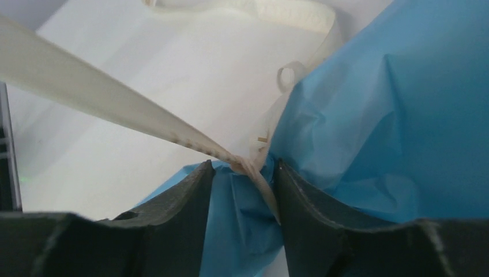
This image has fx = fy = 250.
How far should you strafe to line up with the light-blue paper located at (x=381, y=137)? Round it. Looks like 8 cm right.
